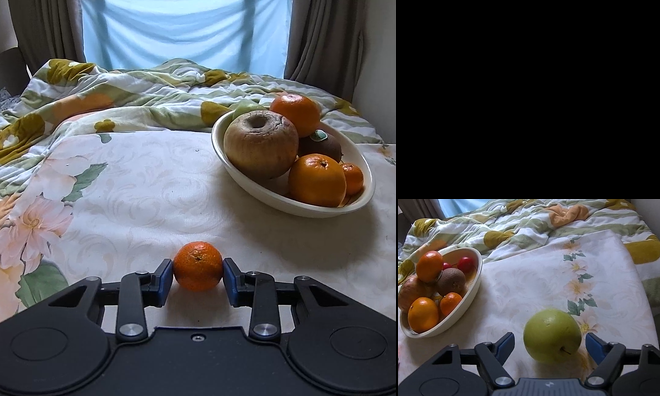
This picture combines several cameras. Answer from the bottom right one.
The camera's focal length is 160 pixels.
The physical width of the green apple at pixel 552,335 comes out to 46 mm.
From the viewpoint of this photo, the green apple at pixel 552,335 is 112 mm away.
